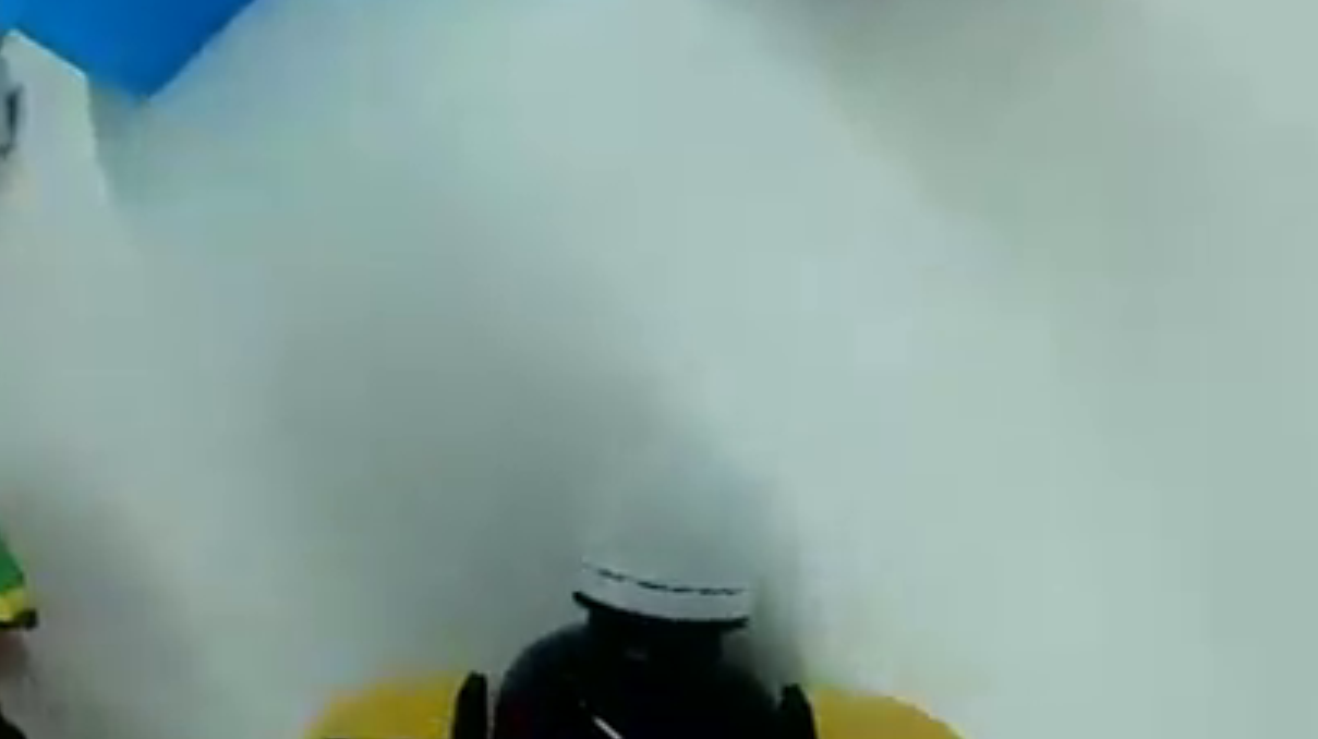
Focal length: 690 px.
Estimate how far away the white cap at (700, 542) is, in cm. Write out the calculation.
Physical size ≈ 3.2 cm
Edges: (596, 516), (758, 557)
Size in pixels = √((758 − 596)² + (557 − 516)²) = 167 px
Distance = focal length × physical size ÷ size in pixels = 690 × 3.2 ÷ 167 = 13.2 cm
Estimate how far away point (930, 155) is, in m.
0.134
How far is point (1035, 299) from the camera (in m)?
0.126
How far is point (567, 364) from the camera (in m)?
0.138
